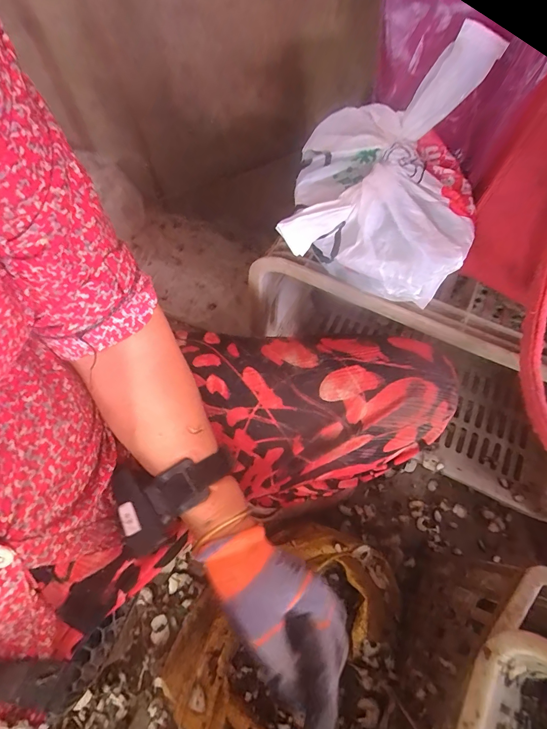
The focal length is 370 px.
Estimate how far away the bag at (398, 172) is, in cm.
29.9
